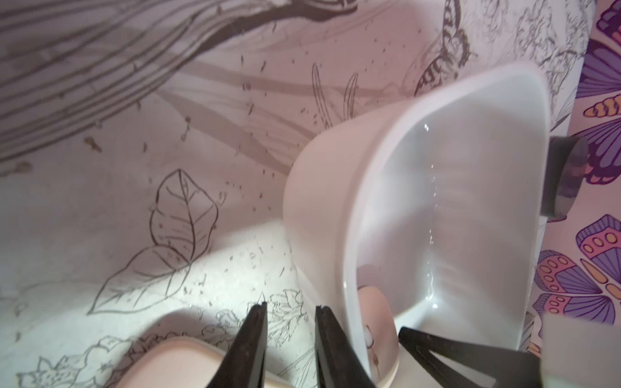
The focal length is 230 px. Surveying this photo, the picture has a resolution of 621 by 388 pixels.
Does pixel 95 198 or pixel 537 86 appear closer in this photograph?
pixel 95 198

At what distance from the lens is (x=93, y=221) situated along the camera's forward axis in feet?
0.28

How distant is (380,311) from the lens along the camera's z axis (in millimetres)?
164

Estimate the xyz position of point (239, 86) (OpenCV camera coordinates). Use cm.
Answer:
(-3.4, -4.7, 10.5)

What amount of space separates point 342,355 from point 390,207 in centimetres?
12.6

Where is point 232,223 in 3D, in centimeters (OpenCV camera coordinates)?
(-4.1, 1.4, 11.7)

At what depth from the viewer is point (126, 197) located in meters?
0.09

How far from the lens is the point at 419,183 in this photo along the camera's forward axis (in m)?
0.19

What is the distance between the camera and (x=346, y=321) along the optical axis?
84mm

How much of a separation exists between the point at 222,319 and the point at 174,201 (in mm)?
67

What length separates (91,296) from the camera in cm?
8.9

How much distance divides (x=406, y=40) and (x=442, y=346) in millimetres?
203

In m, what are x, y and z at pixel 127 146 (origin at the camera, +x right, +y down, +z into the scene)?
(-0.073, -0.018, 0.086)

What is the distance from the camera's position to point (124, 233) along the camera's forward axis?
91 millimetres

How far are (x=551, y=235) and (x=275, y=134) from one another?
586 mm

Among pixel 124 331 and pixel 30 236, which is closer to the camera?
pixel 30 236

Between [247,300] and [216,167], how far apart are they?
2.89 inches

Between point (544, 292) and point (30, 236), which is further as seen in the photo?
point (544, 292)

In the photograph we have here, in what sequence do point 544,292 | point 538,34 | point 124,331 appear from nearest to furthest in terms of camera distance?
point 124,331
point 538,34
point 544,292

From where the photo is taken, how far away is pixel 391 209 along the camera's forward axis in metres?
0.18

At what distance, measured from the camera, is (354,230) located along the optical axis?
76 mm

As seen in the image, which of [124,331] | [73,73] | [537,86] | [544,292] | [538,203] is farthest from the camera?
[544,292]
